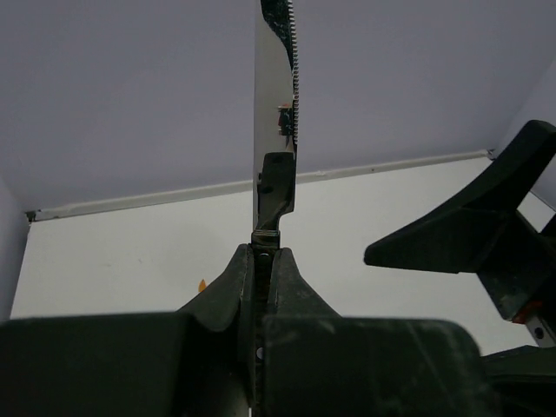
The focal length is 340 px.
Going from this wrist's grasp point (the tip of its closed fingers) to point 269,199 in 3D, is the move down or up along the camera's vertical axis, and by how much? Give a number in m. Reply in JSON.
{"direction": "up", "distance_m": 0.022}

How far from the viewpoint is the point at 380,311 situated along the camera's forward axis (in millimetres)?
555

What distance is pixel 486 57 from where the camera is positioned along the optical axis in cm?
73.6

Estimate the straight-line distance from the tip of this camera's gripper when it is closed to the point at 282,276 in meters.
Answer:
0.046

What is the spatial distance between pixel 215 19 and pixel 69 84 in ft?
0.804

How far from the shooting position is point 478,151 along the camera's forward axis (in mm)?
952

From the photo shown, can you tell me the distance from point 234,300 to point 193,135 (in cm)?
60.6

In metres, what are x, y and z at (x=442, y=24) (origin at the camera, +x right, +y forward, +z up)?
(0.311, 0.646, 0.362)

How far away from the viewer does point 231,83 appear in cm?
59.8

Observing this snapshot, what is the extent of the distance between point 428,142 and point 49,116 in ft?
2.712

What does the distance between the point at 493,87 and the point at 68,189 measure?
3.164ft

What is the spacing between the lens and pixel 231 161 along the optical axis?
719mm

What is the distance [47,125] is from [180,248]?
0.293m

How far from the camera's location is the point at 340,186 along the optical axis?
77.4cm

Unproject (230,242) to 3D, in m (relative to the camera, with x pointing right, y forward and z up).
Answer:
(-0.092, 0.626, -0.054)

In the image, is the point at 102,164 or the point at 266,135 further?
the point at 102,164

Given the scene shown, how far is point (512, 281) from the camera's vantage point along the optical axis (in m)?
0.201

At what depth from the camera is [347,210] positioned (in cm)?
71.9

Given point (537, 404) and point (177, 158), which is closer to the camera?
point (537, 404)

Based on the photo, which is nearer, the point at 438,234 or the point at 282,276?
the point at 282,276

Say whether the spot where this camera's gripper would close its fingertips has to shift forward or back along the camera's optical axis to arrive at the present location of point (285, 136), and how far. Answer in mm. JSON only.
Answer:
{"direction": "back", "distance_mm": 18}

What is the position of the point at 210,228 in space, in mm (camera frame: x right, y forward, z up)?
(-133, 647, -28)

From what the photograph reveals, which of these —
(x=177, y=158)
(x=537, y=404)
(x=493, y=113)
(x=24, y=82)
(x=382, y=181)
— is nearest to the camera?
(x=537, y=404)

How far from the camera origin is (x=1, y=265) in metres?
0.537

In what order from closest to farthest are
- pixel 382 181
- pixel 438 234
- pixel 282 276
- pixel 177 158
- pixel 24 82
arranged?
pixel 282 276 → pixel 438 234 → pixel 24 82 → pixel 177 158 → pixel 382 181

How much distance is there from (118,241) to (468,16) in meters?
0.784

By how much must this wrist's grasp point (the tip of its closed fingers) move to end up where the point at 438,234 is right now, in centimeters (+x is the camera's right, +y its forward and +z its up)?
(9.8, 4.8, 0.4)
